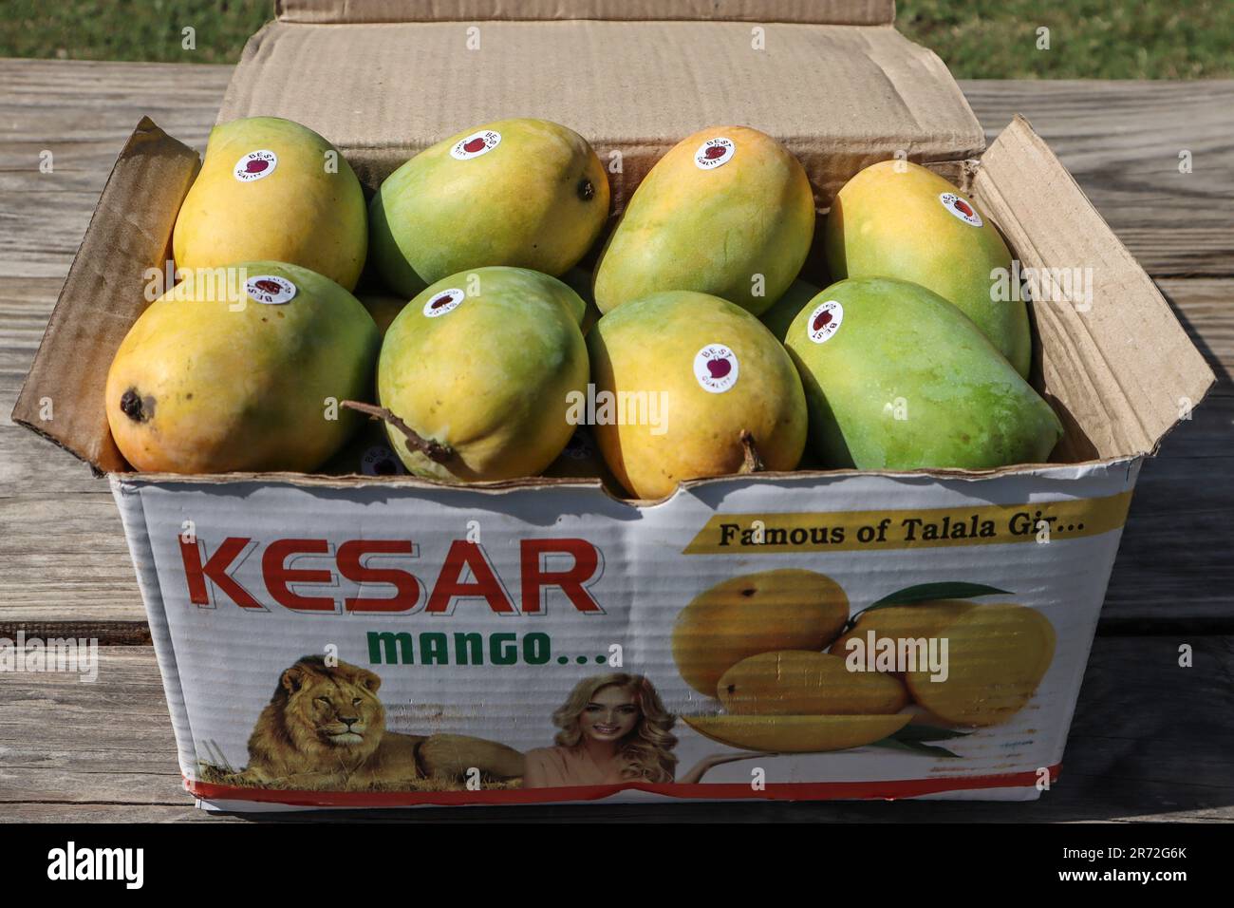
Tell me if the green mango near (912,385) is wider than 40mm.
yes

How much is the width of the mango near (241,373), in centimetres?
7.0cm

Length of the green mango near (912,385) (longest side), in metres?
0.099m

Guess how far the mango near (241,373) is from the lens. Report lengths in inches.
22.8in

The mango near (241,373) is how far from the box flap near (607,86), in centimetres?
27.9cm

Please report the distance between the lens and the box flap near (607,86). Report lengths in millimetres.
791mm

